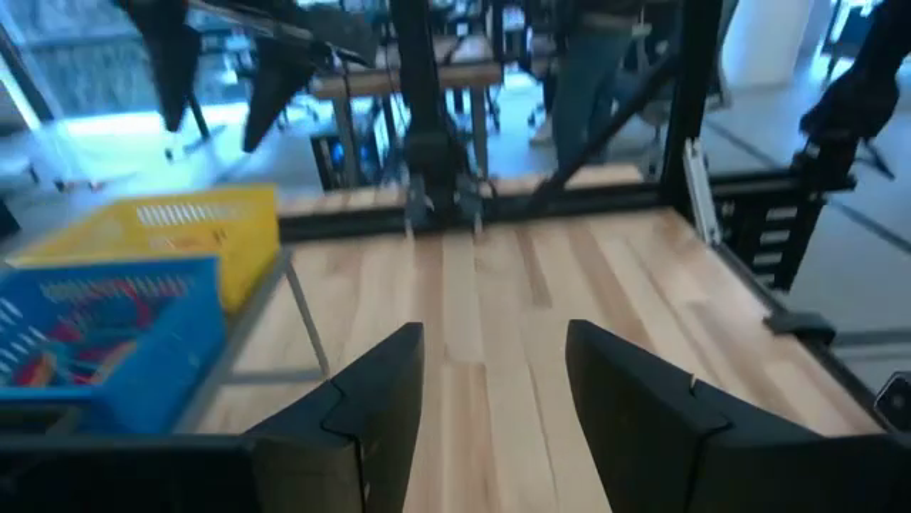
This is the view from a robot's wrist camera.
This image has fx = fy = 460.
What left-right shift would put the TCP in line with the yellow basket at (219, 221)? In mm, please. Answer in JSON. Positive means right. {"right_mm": -213}
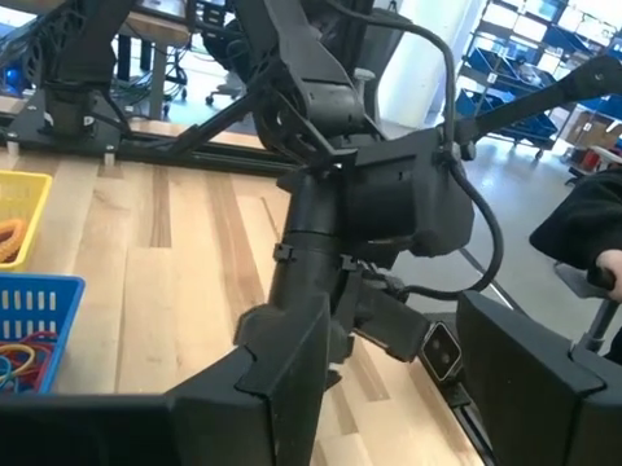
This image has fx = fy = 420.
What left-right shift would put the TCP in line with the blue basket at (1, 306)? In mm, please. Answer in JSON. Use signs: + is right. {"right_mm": -270}
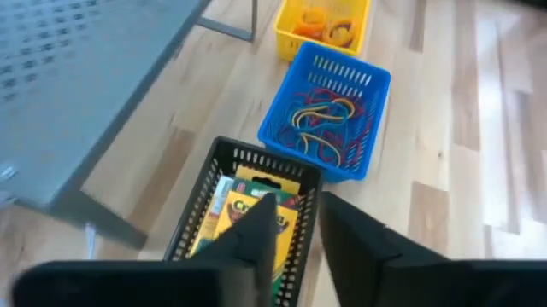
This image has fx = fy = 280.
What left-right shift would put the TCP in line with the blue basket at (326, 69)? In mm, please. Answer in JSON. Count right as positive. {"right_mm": 54}
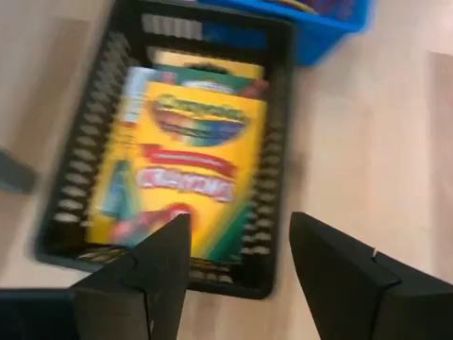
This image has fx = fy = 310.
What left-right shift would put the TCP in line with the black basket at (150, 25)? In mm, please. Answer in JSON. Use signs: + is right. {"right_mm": -52}
